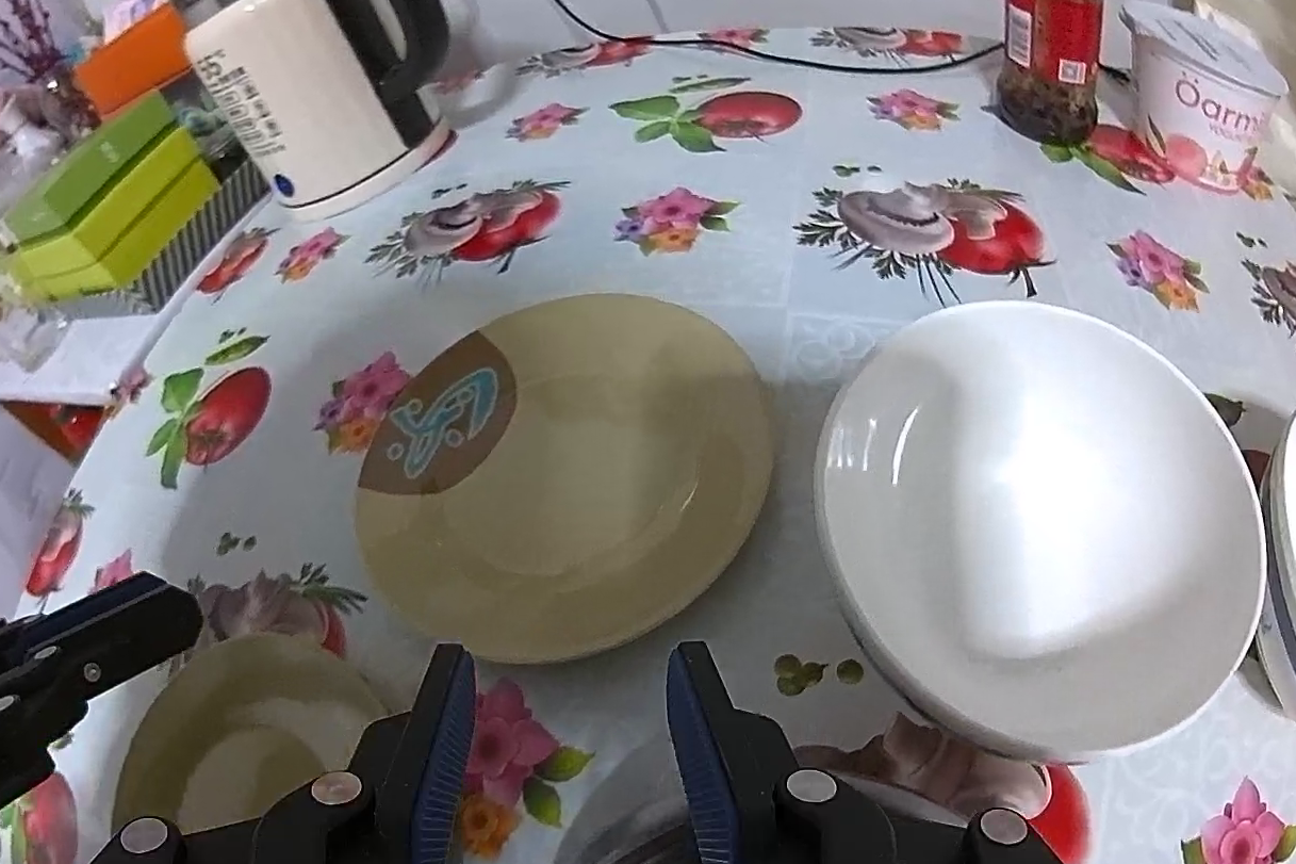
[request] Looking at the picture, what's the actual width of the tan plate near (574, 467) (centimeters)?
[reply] 14.6 centimeters
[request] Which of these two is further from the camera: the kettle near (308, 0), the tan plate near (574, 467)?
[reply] the kettle
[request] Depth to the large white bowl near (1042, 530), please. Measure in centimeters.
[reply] 15.8 centimeters
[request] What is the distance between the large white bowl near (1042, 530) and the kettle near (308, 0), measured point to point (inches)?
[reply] 18.1 inches
